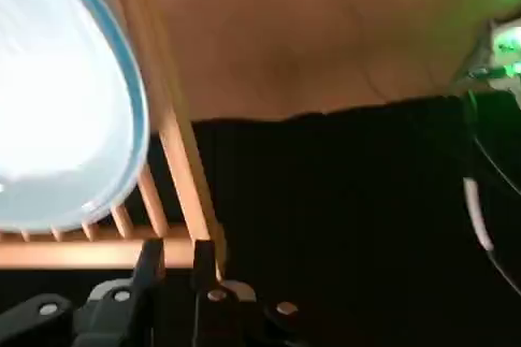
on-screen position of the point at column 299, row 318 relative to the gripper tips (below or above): below
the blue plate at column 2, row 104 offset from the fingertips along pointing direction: 51 millimeters
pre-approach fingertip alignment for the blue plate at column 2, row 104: left 89 millimeters / up 54 millimeters
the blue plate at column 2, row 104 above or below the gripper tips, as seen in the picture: above
